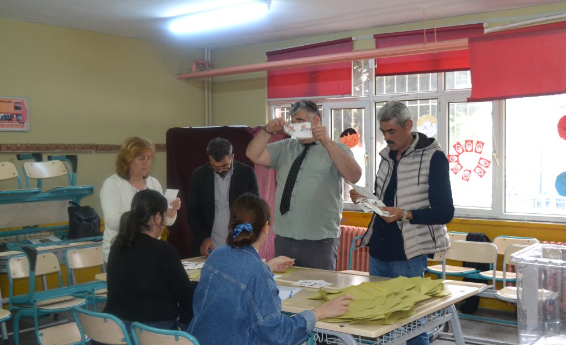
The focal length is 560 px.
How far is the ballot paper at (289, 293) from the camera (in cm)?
261.5
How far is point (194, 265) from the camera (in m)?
3.299
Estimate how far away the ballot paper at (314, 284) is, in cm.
278.5
